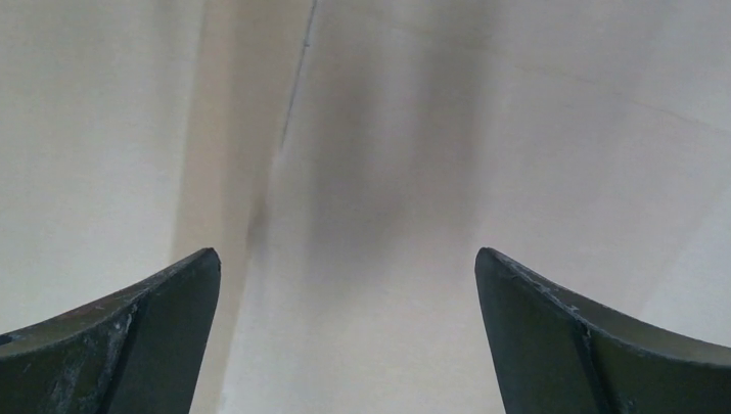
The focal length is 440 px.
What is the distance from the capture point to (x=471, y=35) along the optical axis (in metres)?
0.169

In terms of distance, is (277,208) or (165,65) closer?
(165,65)

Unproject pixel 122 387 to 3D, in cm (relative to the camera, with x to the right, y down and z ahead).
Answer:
(-4.7, 3.5, 8.5)

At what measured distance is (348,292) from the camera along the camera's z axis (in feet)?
0.718

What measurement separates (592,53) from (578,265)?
0.096m

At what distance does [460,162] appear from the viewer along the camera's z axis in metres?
0.190

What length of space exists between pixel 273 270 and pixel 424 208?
0.258 feet

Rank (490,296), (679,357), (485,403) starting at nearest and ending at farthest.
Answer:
1. (679,357)
2. (490,296)
3. (485,403)

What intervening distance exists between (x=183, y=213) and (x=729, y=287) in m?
0.262

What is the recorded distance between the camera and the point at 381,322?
0.226m

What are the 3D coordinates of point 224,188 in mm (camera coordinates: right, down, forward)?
(-63, -8, 197)

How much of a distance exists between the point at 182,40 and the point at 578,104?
0.528ft

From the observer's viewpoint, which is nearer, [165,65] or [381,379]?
[165,65]

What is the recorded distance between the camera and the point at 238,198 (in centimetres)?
19.9

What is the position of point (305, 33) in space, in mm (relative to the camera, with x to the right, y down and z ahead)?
(-24, -68, 170)

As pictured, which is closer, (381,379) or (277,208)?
(277,208)

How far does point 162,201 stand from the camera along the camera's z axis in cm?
20.0

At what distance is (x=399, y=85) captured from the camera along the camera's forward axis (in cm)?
17.7

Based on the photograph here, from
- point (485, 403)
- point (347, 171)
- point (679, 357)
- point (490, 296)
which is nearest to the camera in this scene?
point (679, 357)

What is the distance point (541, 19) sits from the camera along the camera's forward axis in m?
0.167

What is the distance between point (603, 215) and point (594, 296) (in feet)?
0.145

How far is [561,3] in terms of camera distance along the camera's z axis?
0.164 meters

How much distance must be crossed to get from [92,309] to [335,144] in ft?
0.384
